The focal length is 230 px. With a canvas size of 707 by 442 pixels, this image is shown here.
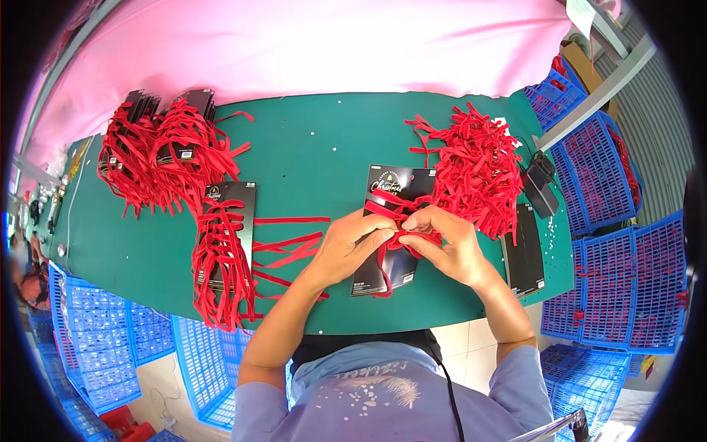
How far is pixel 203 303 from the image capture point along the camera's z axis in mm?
346

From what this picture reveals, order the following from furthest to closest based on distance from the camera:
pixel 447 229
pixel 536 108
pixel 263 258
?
1. pixel 536 108
2. pixel 263 258
3. pixel 447 229

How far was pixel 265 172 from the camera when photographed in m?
0.424

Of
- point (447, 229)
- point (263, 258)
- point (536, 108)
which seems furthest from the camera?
point (536, 108)

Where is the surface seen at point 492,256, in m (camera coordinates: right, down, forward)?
(0.288, 0.074, 0.405)

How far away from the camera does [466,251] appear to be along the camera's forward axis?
0.789 feet

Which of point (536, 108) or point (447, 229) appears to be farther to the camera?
point (536, 108)

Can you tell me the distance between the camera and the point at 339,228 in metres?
0.283

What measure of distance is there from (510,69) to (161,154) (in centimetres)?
89.8

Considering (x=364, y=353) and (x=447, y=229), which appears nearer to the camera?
(x=447, y=229)

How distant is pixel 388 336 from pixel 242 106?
64.6 centimetres

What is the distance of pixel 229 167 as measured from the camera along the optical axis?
41.4 cm

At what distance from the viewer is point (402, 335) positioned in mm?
477

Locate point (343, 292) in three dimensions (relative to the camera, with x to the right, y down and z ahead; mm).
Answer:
(-18, 122, 376)

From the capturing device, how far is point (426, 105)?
1.583ft

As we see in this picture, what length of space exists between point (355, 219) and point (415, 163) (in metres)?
0.237

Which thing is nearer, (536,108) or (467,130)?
(467,130)

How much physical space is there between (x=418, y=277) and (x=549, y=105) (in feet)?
3.304

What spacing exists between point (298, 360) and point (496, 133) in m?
0.694

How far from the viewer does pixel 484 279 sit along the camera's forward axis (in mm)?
260

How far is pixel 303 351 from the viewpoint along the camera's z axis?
0.463 m

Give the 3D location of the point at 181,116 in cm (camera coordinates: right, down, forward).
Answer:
(-37.4, -22.6, 34.5)

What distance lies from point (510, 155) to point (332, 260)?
16.57 inches
